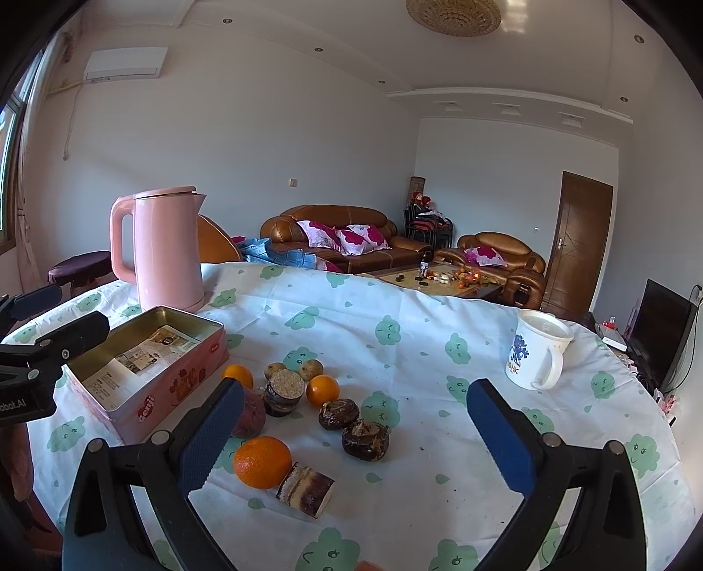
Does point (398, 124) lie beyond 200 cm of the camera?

yes

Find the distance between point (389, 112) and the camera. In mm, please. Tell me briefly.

From the viewpoint of this photo, point (389, 112) is 3459 mm away.

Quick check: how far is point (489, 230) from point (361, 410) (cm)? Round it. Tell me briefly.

The Euclidean distance from point (489, 230) to point (361, 410) measures 426 cm.

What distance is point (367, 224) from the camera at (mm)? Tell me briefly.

In this image, the depth of point (367, 224) is roughly 3393 mm.

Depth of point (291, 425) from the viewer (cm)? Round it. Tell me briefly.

In this image, the depth of point (291, 425) is roughly 24 cm.

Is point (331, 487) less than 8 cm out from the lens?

no

